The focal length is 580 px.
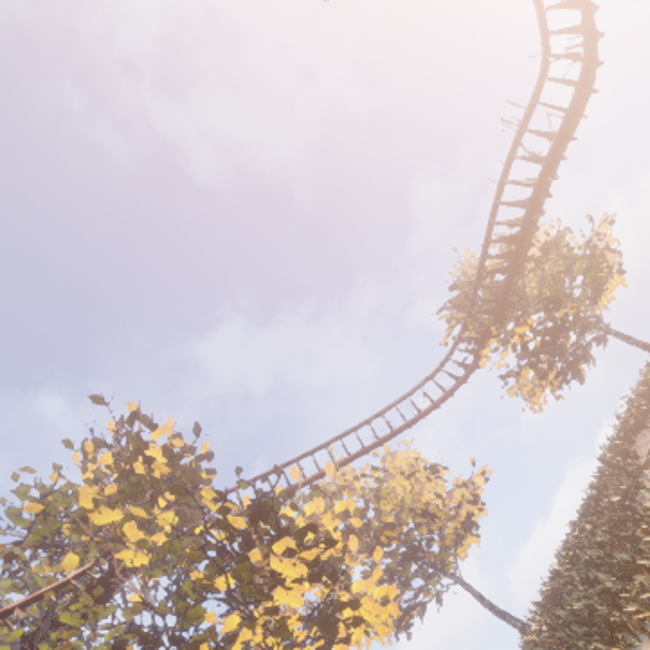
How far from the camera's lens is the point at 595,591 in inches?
765

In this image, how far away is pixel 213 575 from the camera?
1557 cm

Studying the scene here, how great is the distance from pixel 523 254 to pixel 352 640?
58.9 feet

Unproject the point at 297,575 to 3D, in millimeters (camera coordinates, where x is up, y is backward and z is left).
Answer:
(-7269, -15769, 788)

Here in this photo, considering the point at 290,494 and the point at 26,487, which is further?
the point at 26,487

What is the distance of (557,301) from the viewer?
82.2 ft

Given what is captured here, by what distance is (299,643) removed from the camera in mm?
17838

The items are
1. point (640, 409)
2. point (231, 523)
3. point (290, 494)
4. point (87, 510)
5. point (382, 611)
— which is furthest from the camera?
point (640, 409)

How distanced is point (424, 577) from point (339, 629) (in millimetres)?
14284

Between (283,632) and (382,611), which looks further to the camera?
(382,611)

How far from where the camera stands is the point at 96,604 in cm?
1661

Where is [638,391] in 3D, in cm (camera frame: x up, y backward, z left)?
(-380, -3079, -1713)

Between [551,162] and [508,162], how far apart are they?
155cm

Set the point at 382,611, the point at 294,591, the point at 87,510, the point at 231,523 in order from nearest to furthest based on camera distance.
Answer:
1. the point at 231,523
2. the point at 294,591
3. the point at 87,510
4. the point at 382,611

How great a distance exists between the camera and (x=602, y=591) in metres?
18.4

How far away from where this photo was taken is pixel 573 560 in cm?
2433

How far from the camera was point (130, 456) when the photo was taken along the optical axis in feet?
71.7

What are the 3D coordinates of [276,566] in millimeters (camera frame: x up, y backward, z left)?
(-7014, -15825, 1410)

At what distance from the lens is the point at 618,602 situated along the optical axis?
15554mm

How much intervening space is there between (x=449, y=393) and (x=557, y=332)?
264 inches

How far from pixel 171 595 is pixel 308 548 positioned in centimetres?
395

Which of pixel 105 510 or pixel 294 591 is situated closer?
pixel 294 591

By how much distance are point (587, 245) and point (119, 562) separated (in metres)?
23.9
